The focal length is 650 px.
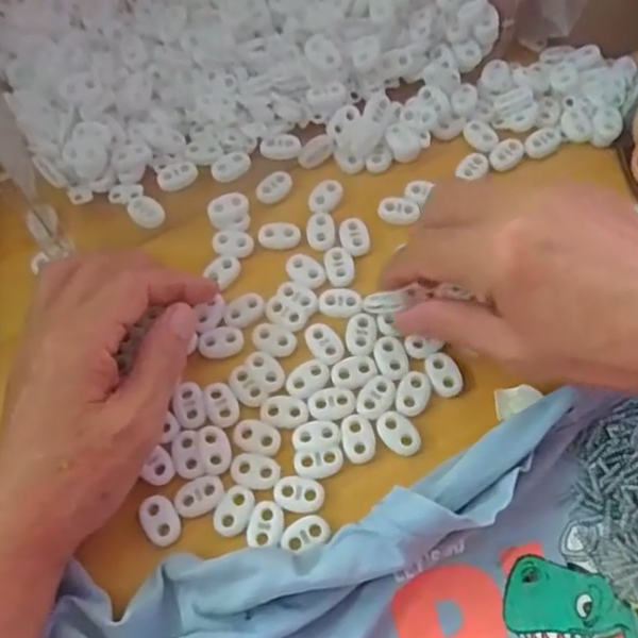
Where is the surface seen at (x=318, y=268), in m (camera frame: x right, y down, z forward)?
(0.000, -0.026, 0.341)

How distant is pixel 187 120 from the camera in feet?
1.225

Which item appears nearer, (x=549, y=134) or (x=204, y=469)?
(x=204, y=469)

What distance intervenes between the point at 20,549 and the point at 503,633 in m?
0.194

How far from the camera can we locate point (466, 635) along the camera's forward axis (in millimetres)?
268

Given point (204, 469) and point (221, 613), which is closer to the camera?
point (221, 613)

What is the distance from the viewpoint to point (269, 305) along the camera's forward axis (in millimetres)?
332

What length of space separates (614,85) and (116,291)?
0.997 ft

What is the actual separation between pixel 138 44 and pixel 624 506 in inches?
13.52

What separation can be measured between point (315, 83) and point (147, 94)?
0.095m

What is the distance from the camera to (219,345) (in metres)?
0.324

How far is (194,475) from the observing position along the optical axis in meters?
0.297

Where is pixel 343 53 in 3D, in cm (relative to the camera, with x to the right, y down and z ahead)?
(1.4, -15.2, 37.1)

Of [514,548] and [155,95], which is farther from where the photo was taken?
[155,95]

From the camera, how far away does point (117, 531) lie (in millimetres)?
290

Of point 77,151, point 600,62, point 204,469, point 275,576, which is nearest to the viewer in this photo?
point 275,576

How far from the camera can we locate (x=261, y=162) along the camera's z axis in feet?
1.206

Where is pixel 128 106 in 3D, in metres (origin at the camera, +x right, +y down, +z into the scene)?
(-0.106, -0.118, 0.362)

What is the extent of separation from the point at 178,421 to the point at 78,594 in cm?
8.3

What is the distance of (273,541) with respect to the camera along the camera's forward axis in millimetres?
282

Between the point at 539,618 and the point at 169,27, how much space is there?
0.352 meters

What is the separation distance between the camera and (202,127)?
0.371 m

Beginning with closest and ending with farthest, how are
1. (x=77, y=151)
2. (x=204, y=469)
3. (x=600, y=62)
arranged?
(x=204, y=469) → (x=77, y=151) → (x=600, y=62)
